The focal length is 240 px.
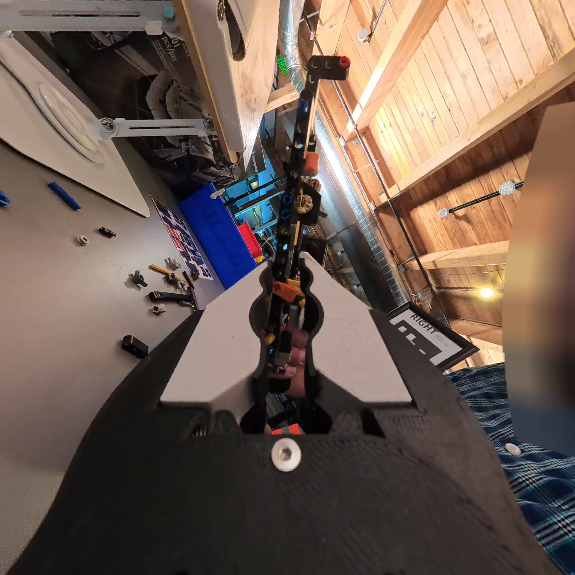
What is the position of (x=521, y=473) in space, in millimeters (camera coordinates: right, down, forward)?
(179, 143, 184)

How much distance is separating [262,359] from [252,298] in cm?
3.2

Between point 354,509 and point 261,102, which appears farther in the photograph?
point 261,102

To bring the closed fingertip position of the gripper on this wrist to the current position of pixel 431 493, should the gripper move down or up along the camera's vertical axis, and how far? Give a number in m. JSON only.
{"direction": "down", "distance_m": 0.053}

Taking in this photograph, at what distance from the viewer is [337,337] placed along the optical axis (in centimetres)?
8.2

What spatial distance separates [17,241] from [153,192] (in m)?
0.364

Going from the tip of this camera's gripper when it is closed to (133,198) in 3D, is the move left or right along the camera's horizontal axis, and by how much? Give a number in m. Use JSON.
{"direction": "left", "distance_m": 0.213}

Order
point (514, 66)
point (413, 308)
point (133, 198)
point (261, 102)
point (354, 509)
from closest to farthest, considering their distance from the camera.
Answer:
point (354, 509) < point (133, 198) < point (261, 102) < point (413, 308) < point (514, 66)

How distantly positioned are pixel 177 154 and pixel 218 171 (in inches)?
4.69

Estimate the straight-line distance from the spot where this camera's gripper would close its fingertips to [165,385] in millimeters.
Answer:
101

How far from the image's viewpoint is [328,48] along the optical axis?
3.750 meters

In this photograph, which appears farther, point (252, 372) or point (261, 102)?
point (261, 102)

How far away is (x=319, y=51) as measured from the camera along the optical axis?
3.567 metres

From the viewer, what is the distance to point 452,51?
240.0 centimetres

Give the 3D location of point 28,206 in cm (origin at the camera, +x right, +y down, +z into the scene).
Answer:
(-17.2, -5.4, 16.0)

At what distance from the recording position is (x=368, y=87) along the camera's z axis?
310.4cm

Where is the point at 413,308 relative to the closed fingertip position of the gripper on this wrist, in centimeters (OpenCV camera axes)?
(41.7, 8.4, 64.8)

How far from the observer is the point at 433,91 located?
108.76 inches

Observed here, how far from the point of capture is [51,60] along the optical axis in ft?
1.014

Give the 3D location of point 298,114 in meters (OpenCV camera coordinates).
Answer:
(0.006, -0.092, 0.129)

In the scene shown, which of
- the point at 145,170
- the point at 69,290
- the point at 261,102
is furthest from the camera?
the point at 145,170

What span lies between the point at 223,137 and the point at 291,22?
4.487 m

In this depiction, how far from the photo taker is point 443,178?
3213 millimetres

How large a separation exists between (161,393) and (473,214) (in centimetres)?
395.5

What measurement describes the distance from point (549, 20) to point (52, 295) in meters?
3.215

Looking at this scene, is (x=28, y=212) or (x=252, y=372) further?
(x=28, y=212)

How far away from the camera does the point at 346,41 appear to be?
3573 millimetres
